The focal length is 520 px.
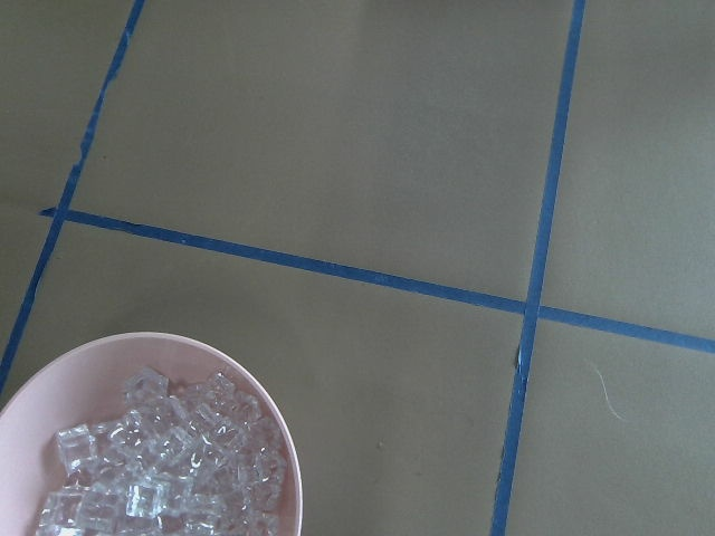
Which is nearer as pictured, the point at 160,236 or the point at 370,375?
the point at 370,375

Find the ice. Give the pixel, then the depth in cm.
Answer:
(169,470), 34.7 cm

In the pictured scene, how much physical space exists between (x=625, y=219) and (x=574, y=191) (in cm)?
4.5

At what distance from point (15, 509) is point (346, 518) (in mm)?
219

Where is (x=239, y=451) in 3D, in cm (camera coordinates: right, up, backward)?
(-8.2, -12.7, -35.4)

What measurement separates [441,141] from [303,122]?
12.1 cm

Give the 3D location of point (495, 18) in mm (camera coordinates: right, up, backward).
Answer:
(123, 223, -465)

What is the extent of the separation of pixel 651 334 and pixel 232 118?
387 millimetres

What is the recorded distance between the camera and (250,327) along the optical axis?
1.358 feet

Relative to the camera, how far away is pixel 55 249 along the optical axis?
0.438 metres

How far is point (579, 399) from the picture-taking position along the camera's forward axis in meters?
0.389

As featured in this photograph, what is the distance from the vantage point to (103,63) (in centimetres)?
47.6

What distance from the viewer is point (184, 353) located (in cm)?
33.6

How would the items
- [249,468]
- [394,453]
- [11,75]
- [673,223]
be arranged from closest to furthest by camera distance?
1. [249,468]
2. [394,453]
3. [673,223]
4. [11,75]

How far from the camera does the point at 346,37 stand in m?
0.469

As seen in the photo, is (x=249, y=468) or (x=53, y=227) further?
(x=53, y=227)

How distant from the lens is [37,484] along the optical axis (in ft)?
1.132

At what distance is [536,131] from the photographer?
0.438m
